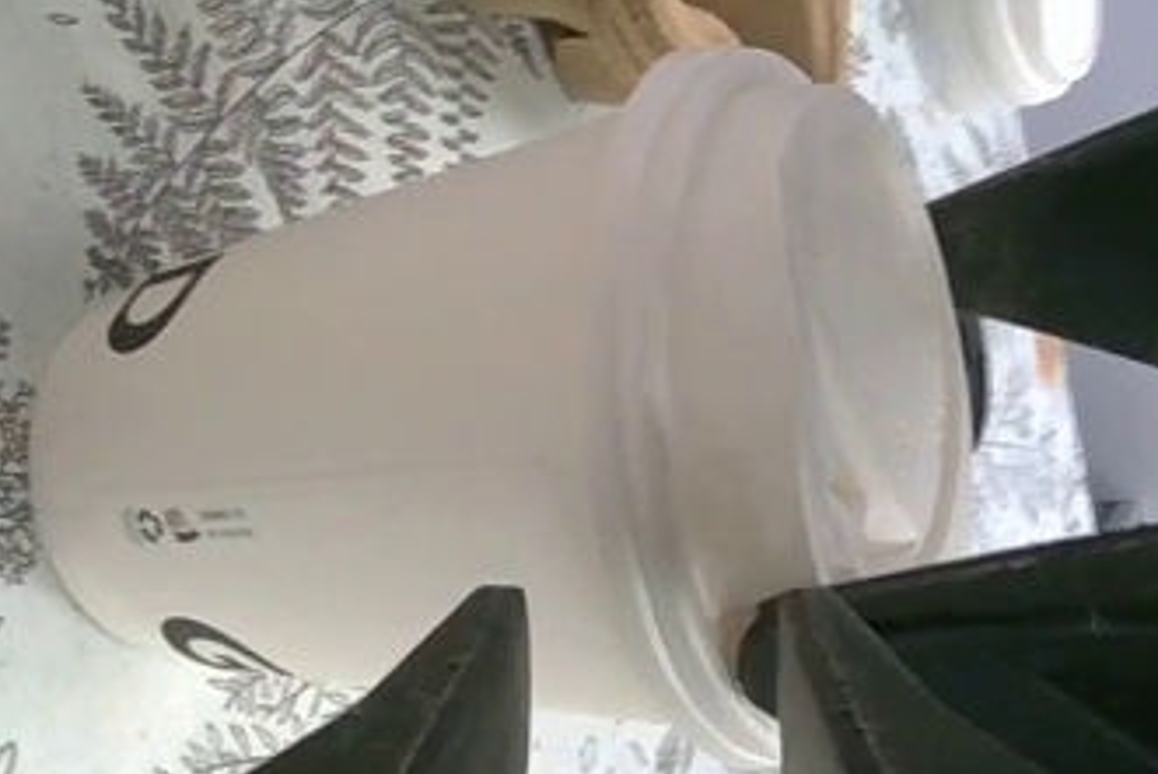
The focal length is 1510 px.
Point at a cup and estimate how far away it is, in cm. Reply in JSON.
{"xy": [565, 376], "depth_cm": 16.1}
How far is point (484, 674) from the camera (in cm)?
12.2
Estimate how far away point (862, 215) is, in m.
0.191
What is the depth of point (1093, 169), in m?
0.204
